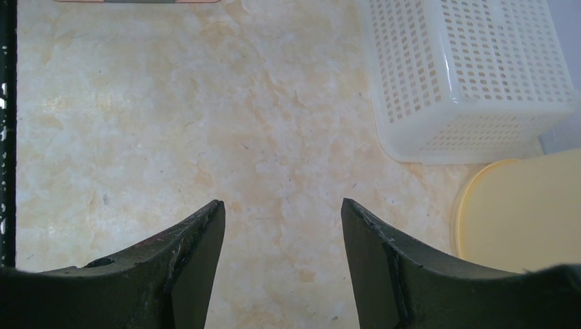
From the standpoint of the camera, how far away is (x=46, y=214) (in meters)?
0.289

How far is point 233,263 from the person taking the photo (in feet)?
1.052

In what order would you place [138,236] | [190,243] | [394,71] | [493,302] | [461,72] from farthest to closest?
[394,71], [461,72], [138,236], [190,243], [493,302]

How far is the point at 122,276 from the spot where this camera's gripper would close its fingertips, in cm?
9.4

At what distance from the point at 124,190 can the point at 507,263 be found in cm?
42.1

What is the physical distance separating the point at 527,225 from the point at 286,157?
26.7 centimetres

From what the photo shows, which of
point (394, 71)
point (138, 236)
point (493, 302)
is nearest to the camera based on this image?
point (493, 302)

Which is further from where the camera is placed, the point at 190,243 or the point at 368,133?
the point at 368,133

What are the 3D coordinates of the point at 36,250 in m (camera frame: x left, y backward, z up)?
(0.243, -0.280, -0.080)

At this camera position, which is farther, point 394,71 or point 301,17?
point 301,17

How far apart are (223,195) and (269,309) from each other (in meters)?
0.133

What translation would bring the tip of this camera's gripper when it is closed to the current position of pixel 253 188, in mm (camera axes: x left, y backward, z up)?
(40, -195, -5)

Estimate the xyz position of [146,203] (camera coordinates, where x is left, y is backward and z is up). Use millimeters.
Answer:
(153, -313, -39)

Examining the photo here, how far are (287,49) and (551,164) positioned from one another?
33.8 cm

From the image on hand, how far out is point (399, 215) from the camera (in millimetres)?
383

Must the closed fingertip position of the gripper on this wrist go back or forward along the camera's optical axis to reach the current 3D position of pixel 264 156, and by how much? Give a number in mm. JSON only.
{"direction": "forward", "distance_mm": 208}

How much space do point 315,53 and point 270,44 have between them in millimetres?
62

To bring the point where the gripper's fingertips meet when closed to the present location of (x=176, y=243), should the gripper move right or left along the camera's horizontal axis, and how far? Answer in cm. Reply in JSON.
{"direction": "left", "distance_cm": 3.1}

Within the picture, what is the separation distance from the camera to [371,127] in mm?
402

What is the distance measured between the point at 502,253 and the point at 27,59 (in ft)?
1.841

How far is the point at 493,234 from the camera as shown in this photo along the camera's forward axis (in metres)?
0.338

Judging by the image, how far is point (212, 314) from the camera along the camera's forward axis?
0.304 metres

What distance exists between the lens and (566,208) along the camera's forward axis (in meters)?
0.274

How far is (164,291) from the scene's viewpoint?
0.078 metres

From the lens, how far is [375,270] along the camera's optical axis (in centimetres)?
9.5

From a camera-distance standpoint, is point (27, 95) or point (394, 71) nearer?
point (27, 95)

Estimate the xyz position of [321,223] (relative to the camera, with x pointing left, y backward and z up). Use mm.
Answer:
(-37, -355, -68)
